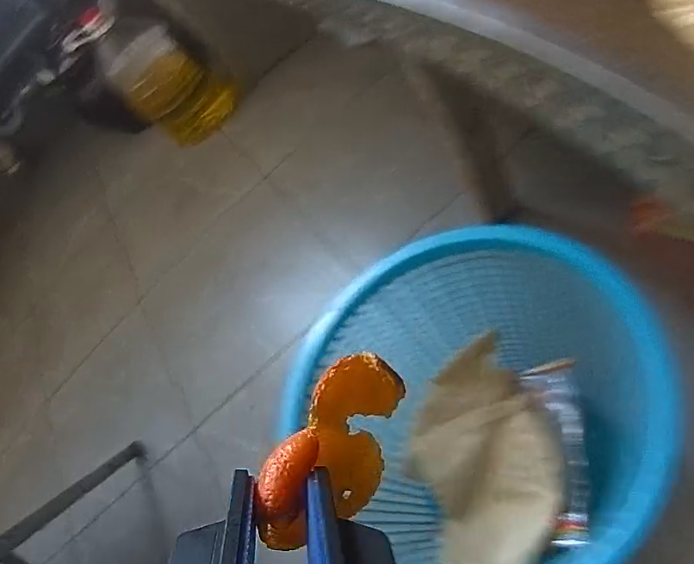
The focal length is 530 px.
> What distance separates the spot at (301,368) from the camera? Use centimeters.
34.2 cm
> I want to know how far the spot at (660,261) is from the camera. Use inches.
18.4 in
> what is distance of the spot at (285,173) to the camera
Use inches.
31.9 in
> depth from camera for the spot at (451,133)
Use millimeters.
443 mm
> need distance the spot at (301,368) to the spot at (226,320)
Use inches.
15.9 in
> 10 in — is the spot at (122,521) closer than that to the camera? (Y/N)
N
